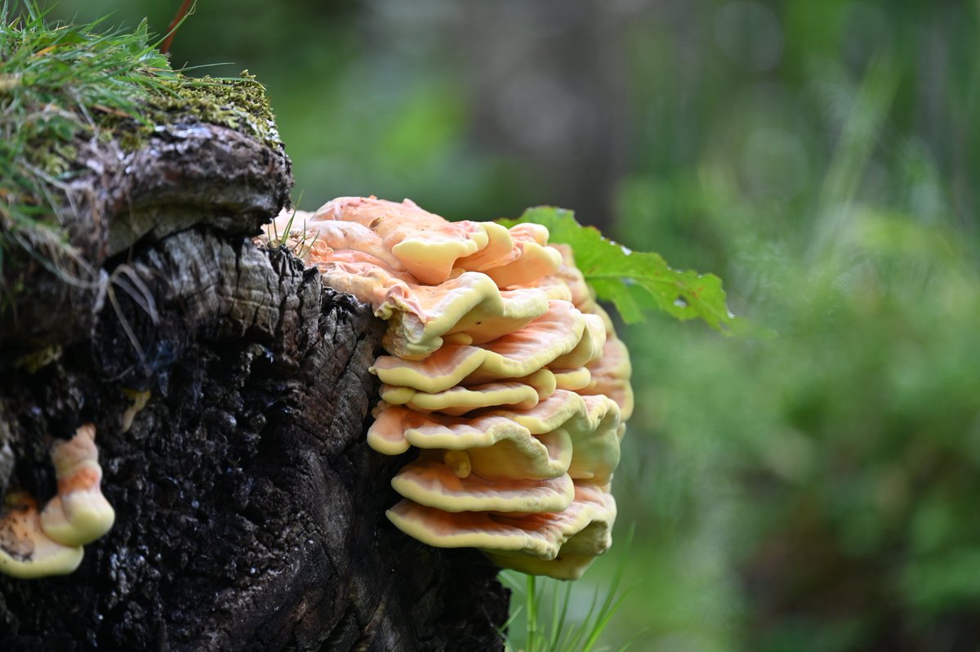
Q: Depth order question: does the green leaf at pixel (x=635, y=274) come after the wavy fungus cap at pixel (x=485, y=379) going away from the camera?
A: yes
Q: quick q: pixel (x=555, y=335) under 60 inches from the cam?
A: yes
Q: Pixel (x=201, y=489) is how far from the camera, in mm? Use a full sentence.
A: In this image, the depth of pixel (x=201, y=489) is roughly 655 millimeters.
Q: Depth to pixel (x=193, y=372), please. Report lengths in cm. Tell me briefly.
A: The range from the camera to pixel (x=193, y=372) is 63.3 centimeters.
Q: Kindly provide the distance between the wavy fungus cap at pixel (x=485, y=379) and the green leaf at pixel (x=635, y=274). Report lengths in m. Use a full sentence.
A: The 3D distance between the wavy fungus cap at pixel (x=485, y=379) and the green leaf at pixel (x=635, y=274) comes to 0.194 meters.
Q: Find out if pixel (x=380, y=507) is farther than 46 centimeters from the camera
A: yes
